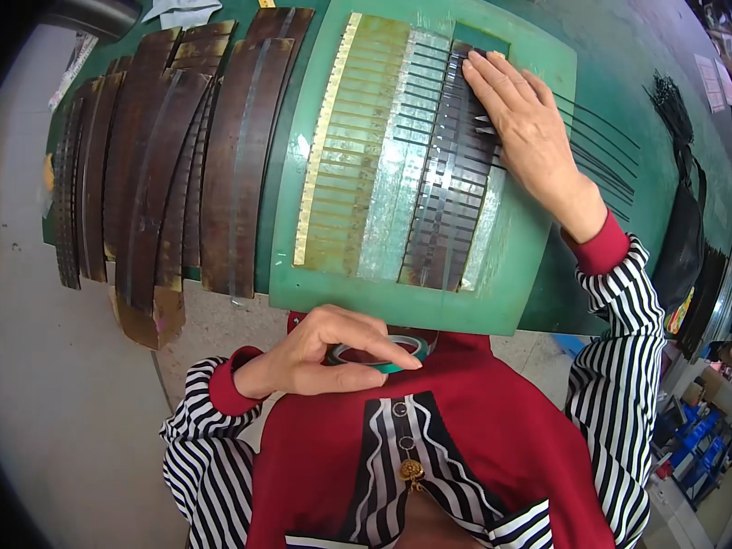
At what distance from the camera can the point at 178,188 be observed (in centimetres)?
22.4

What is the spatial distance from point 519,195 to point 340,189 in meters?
0.188

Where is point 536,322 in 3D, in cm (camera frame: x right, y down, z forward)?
(22.8, 6.5, 32.6)

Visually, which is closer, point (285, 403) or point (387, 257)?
point (285, 403)

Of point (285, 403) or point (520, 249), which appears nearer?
point (285, 403)

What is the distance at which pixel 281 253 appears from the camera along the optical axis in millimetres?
266

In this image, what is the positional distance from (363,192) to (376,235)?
4.4 centimetres

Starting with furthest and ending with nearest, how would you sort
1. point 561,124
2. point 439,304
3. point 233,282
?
point 439,304 → point 233,282 → point 561,124

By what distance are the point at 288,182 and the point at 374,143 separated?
8.6 cm

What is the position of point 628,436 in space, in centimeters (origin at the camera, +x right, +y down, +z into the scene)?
(22.9, 14.7, 13.3)

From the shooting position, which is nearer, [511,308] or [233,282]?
[233,282]

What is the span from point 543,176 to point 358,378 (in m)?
0.218

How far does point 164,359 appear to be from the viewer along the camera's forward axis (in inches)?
43.77

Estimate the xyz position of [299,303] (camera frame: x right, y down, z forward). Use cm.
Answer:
(-7.0, 3.1, 29.1)

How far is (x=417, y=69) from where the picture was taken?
8.48 inches

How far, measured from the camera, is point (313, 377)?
0.597ft

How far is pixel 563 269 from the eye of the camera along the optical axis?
29.2 centimetres

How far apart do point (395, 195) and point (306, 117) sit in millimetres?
114

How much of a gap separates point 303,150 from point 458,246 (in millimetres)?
182

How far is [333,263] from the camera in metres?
0.274

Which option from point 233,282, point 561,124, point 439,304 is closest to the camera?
point 561,124

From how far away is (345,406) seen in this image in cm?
20.6

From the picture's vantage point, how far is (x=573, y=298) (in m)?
0.307
